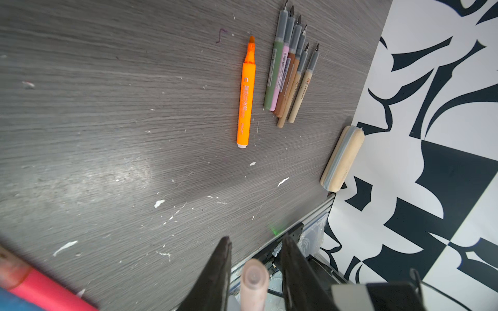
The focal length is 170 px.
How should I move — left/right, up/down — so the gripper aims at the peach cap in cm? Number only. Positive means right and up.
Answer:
-0.1, -1.6
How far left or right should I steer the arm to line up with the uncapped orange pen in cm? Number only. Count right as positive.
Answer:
-0.8
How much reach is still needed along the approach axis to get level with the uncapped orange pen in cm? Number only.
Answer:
15.1
